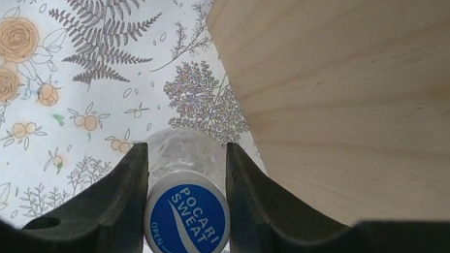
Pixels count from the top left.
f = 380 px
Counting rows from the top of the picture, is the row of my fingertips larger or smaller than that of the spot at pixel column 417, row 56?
larger
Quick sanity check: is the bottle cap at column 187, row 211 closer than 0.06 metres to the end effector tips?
yep
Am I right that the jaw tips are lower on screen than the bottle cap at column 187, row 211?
nope
